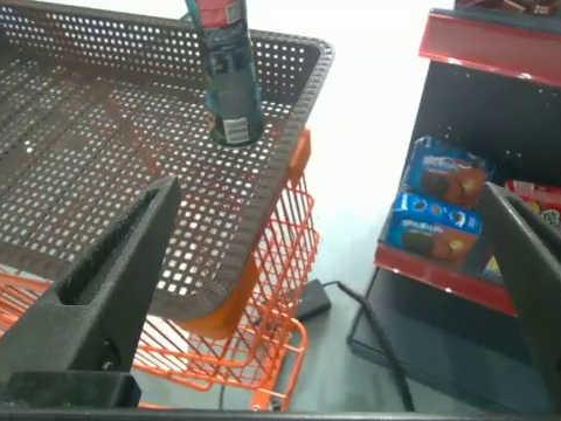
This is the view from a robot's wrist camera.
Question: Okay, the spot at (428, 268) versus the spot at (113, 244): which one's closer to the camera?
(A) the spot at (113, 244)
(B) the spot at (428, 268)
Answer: A

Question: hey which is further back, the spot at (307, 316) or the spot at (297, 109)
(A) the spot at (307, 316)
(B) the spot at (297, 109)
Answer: A

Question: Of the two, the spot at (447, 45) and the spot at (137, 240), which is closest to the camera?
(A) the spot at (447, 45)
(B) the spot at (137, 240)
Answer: B

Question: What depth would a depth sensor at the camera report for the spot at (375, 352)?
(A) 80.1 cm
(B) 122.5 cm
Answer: A

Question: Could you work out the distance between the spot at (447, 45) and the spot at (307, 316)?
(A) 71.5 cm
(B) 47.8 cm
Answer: A

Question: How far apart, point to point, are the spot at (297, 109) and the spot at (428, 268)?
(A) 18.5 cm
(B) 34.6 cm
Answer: B

